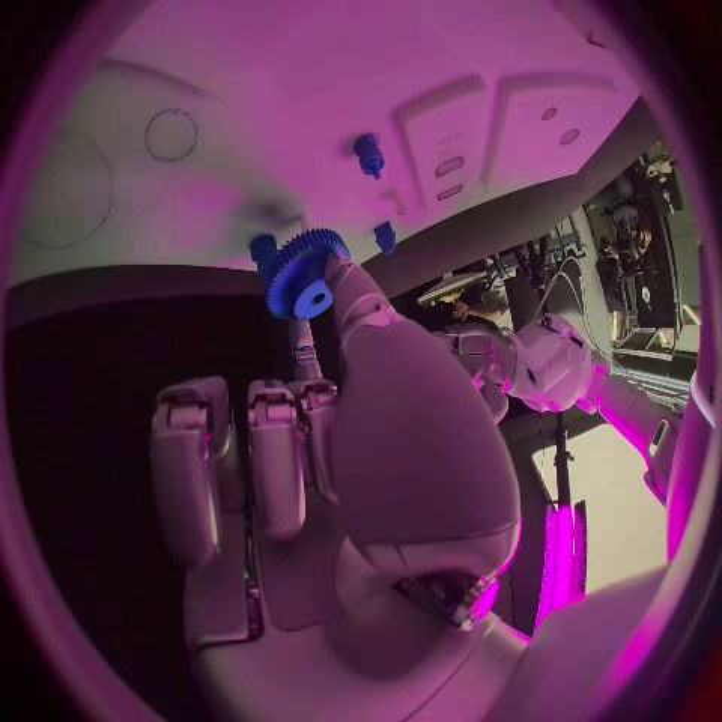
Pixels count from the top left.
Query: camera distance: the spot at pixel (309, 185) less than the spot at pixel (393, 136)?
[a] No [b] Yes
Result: a
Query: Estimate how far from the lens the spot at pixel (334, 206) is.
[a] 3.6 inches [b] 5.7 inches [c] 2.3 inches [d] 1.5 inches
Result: b
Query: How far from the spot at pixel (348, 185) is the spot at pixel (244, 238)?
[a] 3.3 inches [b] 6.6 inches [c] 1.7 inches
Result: a
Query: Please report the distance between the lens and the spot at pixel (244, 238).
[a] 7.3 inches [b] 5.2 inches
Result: b
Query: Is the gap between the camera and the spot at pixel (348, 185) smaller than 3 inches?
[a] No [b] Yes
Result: a
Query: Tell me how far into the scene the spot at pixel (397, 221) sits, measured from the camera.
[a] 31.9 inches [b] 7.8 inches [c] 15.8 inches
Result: b
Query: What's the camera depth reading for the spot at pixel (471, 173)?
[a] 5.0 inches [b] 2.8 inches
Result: a
